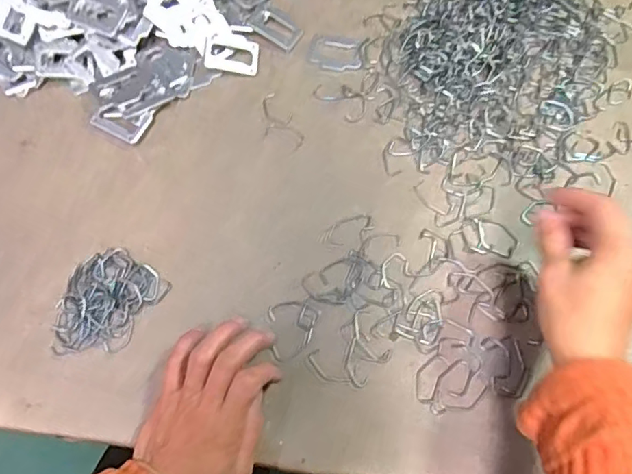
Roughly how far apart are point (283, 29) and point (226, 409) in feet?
1.191

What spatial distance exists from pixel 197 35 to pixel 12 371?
1.101 feet

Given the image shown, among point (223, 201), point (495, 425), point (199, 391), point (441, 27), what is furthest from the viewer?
point (441, 27)

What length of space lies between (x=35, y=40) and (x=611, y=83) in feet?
1.800

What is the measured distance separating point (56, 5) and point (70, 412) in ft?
1.208

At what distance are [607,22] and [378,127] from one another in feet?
0.863

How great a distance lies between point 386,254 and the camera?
1.442 ft

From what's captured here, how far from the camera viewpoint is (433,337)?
417 mm

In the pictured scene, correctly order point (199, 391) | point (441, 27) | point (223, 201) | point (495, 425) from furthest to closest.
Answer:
point (441, 27) → point (223, 201) → point (495, 425) → point (199, 391)

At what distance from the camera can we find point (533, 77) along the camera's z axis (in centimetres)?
49.9

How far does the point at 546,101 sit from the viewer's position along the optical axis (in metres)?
0.491

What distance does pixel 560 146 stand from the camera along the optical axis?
47.3cm

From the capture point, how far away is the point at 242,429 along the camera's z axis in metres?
0.360

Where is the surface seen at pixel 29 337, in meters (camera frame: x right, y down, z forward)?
(-0.231, 0.081, 0.421)

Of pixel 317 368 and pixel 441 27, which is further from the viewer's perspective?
pixel 441 27

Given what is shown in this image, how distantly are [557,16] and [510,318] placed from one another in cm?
31.6

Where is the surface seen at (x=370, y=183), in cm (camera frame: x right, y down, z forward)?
(4.8, -4.7, 46.4)

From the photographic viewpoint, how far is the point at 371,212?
0.453m

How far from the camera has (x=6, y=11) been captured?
19.75 inches

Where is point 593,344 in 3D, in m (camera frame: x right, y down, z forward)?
(0.164, 0.064, 0.310)

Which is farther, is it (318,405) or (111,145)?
(111,145)

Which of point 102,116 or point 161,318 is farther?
point 102,116

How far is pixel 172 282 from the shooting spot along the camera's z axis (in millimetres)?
429
